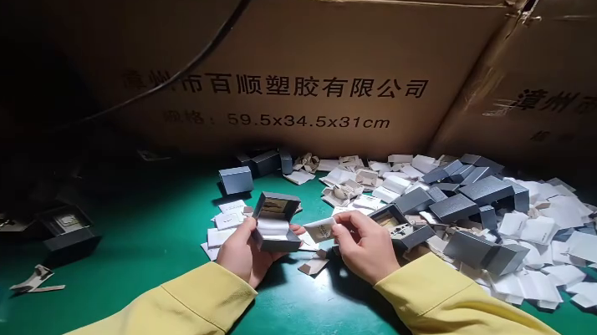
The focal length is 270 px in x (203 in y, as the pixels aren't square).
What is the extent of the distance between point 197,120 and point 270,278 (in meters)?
0.37

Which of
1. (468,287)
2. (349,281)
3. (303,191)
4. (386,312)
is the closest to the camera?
(468,287)

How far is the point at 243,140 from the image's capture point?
20.65 inches

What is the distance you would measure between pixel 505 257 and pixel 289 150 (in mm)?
404

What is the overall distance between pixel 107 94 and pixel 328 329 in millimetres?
539

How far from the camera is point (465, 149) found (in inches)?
20.01

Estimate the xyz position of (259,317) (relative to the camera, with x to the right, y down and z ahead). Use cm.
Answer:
(-4.5, 22.1, 26.1)

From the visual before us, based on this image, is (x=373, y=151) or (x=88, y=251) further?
(x=373, y=151)

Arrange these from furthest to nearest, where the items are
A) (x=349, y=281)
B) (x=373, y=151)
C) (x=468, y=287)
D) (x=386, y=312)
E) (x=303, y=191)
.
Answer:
(x=373, y=151) → (x=303, y=191) → (x=349, y=281) → (x=386, y=312) → (x=468, y=287)

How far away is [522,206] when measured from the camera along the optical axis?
35.5 centimetres

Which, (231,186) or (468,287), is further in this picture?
(231,186)

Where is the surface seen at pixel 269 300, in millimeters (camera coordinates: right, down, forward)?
(-35, 208, 283)

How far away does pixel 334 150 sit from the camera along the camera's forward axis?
0.55 metres

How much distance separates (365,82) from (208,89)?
0.785 ft

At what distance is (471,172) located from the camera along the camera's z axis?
41.3 cm

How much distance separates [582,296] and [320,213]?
358 mm

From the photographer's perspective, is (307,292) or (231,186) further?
(231,186)

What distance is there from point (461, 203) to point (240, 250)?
0.31 meters

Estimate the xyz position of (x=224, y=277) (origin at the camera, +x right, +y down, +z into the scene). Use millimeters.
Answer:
(-75, 145, 247)

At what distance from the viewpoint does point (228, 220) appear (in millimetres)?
380

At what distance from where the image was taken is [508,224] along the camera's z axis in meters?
0.34

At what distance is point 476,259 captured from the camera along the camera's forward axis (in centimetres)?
29.4

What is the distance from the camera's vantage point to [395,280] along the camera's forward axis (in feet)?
0.83
